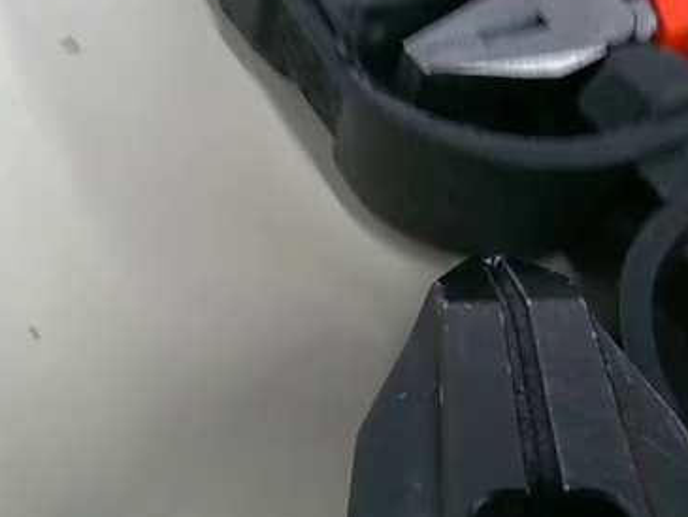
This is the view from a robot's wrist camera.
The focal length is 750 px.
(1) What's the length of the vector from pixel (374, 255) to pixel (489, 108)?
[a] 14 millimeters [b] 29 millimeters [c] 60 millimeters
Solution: b
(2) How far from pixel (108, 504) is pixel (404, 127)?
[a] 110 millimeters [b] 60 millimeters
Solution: b
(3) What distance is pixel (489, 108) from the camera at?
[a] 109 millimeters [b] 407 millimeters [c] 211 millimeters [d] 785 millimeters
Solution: a
